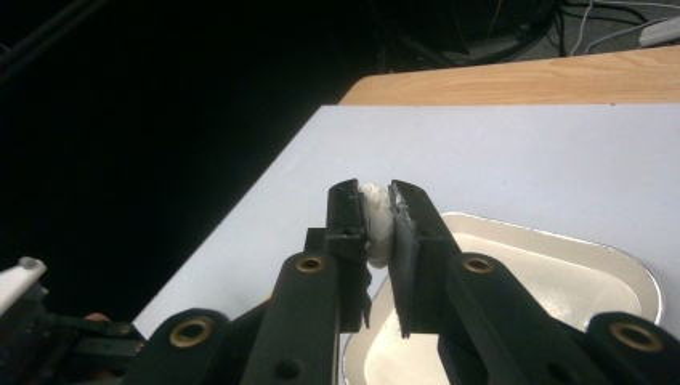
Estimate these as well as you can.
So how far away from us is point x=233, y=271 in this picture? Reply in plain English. 415 mm from the camera.
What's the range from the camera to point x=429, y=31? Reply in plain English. The depth is 1243 mm.
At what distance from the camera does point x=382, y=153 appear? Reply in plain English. Maybe 404 mm.
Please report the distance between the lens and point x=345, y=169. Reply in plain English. It's roughly 424 mm from the lens.
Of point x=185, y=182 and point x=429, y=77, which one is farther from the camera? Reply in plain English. Point x=185, y=182 is the farther one.
